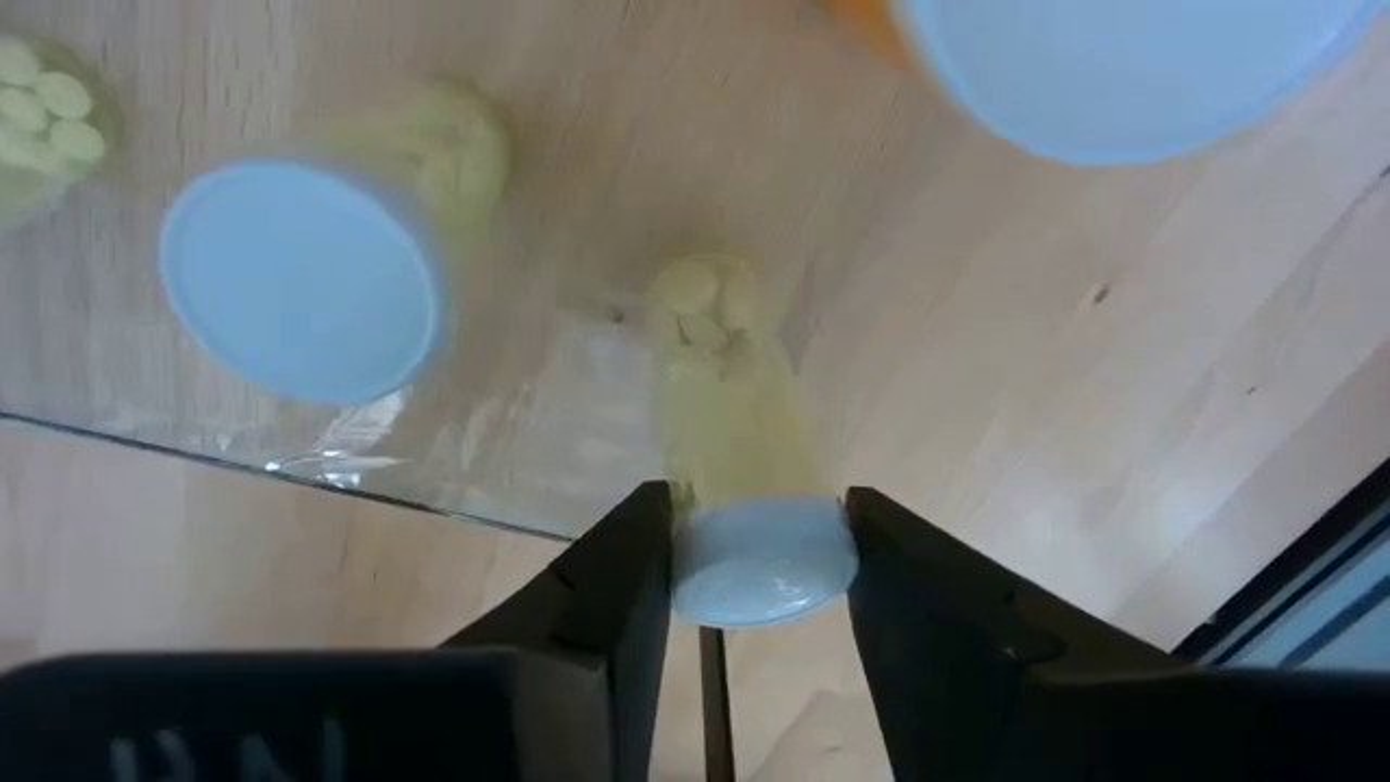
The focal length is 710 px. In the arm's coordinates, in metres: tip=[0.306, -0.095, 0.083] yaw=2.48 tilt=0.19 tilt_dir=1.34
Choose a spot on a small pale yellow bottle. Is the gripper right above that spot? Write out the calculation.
Small pale yellow bottle: at (739, 470)
Going straight down, the gripper lands at: (766, 521)
Offset right in the picture ≈ -0.005 m
Offset up in the picture ≈ 0.014 m
Picture right, in the arm's axes = (cos(yaw), sin(yaw)) = (cos(2.48), sin(2.48)) = (-0.789, 0.614)
Picture up, in the arm's axes = (-sin(yaw), cos(yaw)) = (-0.614, -0.789)
Move = offset right × picture right + offset up × picture up = -0.005 × (-0.789, 0.614) + 0.014 × (-0.614, -0.789) = (-0.005, -0.014) m
New position = tip + move = (0.306, -0.095) + (-0.005, -0.014) = (0.301, -0.109) m
Distance to move = √((-0.005)² + (-0.014)²) = 0.015 m
Lined up (within 0.02 m)? 0.015 < 0.02, so yes
